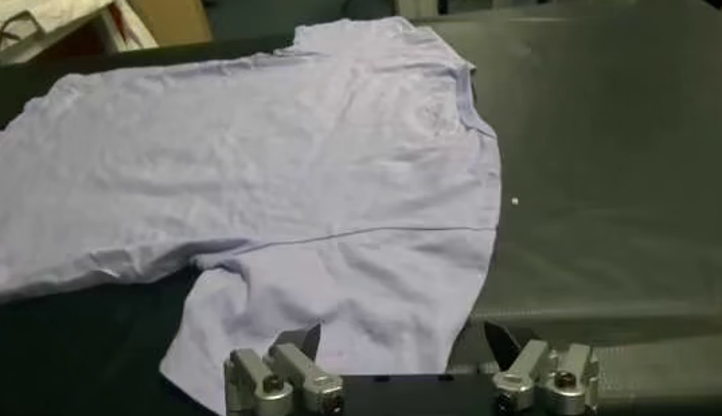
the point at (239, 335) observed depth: 10.4 in
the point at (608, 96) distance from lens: 16.6 in
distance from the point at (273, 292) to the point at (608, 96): 14.4 in
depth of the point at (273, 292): 11.1 in
